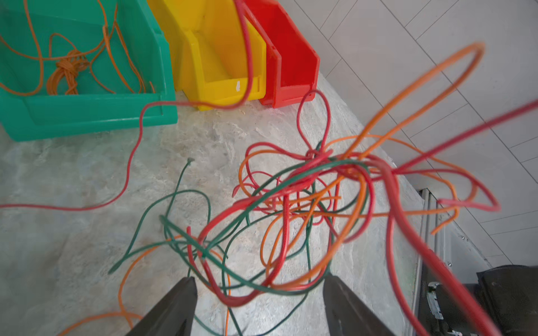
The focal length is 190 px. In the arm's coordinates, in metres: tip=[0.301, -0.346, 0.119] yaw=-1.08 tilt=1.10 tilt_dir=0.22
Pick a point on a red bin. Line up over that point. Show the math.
Red bin: pixel (292, 57)
Going straight down, the gripper lands at: (209, 292)
Offset right in the image ≈ 0.092 m
Offset up in the image ≈ 0.366 m
Image right, in the arm's axes = (cos(yaw), sin(yaw)) = (cos(-1.08), sin(-1.08)) = (0.471, -0.882)
Image up, in the arm's axes = (-sin(yaw), cos(yaw)) = (0.882, 0.471)
Move = offset right · image right + offset up · image up = 0.092 · (0.471, -0.882) + 0.366 · (0.882, 0.471) = (0.366, 0.091) m
Goal = tip + move = (0.301, -0.346) + (0.366, 0.091) = (0.667, -0.255) m
Length of the move = √(0.366² + 0.091²) = 0.377 m
Lined up before the move (within 0.02 m)? 0.377 ≥ 0.02, so no
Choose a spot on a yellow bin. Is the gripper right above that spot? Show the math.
Yellow bin: pixel (199, 25)
Going straight down, the gripper lands at: (209, 292)
Offset right in the image ≈ -0.077 m
Offset up in the image ≈ 0.361 m
Image right, in the arm's axes = (cos(yaw), sin(yaw)) = (cos(-1.08), sin(-1.08)) = (0.471, -0.882)
Image up, in the arm's axes = (-sin(yaw), cos(yaw)) = (0.882, 0.471)
Move = offset right · image right + offset up · image up = -0.077 · (0.471, -0.882) + 0.361 · (0.882, 0.471) = (0.282, 0.238) m
Goal = tip + move = (0.301, -0.346) + (0.282, 0.238) = (0.583, -0.108) m
Length of the move = √(0.282² + 0.238²) = 0.369 m
Lined up (within 0.02 m)? 0.369 ≥ 0.02, so no
